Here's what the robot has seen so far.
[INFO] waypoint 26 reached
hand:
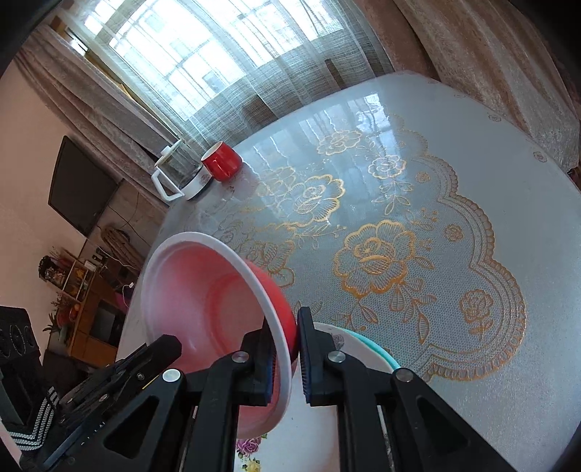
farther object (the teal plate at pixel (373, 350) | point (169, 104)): Point (169, 104)
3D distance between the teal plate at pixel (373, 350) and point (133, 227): 1.88 m
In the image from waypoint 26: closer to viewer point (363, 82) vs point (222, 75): Point (363, 82)
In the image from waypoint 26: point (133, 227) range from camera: 1.48 m
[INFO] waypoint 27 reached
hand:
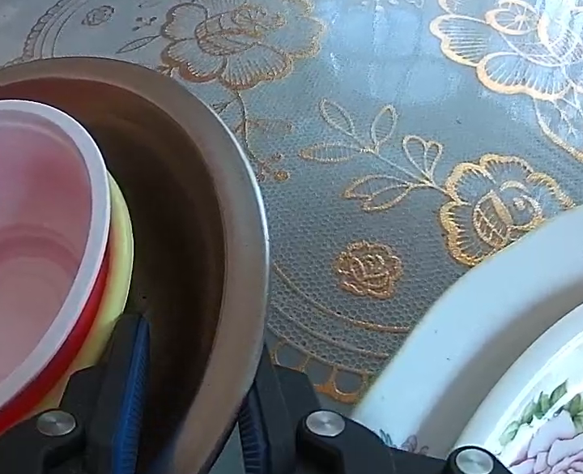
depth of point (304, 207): 0.18 m
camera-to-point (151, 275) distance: 0.13 m
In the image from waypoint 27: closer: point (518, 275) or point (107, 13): Point (518, 275)
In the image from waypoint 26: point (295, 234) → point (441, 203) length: 0.19 m
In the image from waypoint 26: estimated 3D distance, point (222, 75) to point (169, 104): 0.30 m
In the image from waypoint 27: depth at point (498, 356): 0.11 m
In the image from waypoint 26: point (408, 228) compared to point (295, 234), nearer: Point (408, 228)
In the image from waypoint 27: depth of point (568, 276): 0.12 m
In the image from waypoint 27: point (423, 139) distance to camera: 0.19 m
